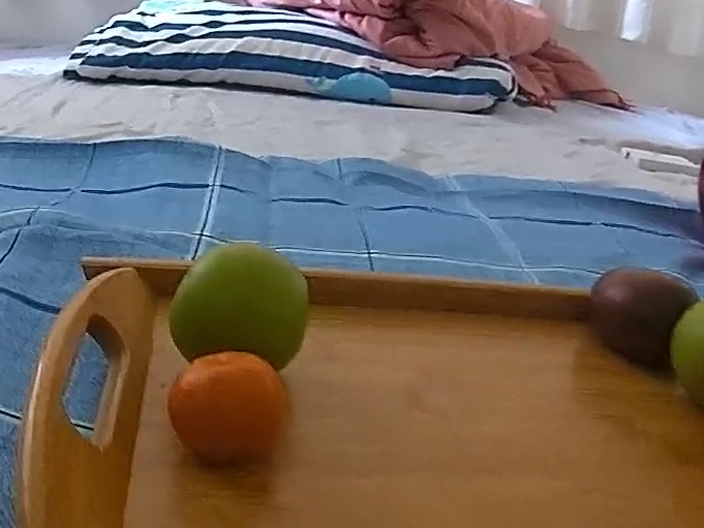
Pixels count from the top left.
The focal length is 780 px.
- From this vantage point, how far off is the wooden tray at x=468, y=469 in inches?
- 11.9 inches
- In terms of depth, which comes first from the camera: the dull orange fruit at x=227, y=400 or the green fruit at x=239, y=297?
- the dull orange fruit
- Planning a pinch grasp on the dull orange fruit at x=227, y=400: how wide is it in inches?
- 1.7 inches
